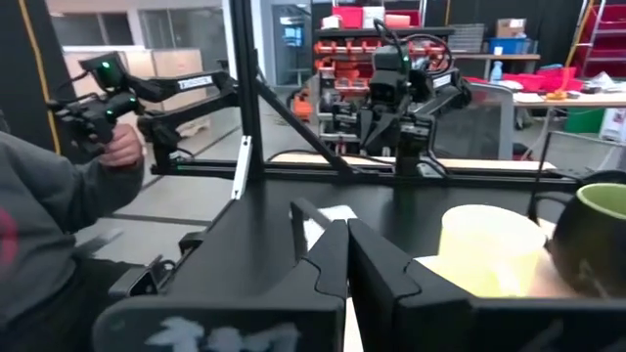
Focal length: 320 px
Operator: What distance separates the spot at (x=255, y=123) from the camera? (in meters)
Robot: About 0.708 m.
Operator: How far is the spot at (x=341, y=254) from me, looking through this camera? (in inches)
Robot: 3.0 in.
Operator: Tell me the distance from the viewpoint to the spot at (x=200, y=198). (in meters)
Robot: It's about 2.440 m away.
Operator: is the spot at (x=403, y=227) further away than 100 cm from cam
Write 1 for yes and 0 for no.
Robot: 0
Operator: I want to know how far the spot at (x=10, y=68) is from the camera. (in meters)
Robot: Looks like 1.585 m.
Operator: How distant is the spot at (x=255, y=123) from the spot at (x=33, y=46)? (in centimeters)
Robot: Looks like 179.8 cm.
